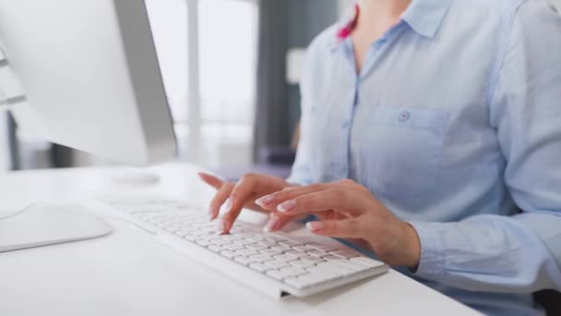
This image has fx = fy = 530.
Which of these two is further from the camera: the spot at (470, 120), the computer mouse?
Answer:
computer mouse
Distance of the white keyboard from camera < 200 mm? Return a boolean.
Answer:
False
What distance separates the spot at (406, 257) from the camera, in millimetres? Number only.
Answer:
484
